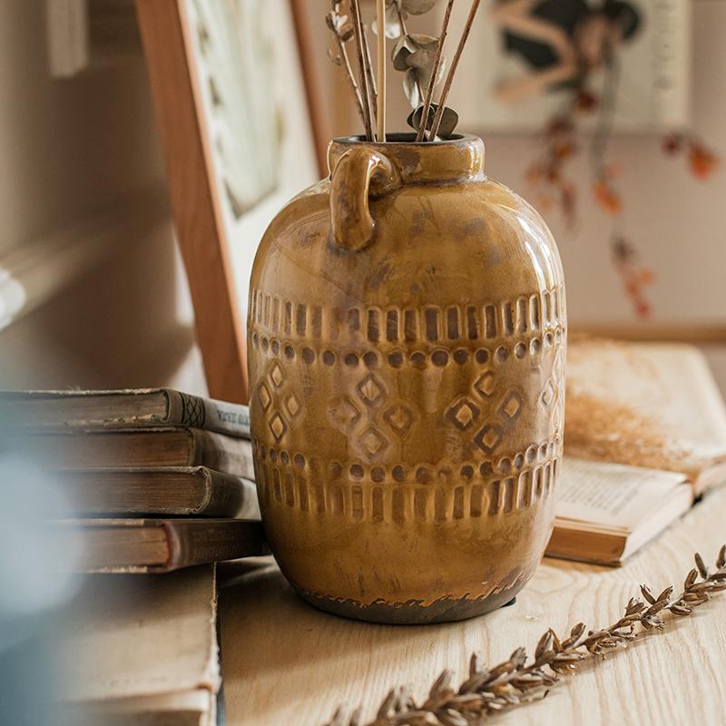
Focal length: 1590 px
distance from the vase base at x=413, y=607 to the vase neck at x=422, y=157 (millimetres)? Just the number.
231
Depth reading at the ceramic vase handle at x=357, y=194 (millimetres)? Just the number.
778
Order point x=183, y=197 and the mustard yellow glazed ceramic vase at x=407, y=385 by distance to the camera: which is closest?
mustard yellow glazed ceramic vase at x=407, y=385
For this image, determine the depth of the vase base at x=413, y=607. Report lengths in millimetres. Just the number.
825
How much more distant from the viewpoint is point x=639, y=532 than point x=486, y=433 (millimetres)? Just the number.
145
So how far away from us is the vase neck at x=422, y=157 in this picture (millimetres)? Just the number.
804
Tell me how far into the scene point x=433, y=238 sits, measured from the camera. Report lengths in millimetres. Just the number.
784
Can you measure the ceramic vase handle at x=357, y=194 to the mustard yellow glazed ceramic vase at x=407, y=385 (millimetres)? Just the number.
97
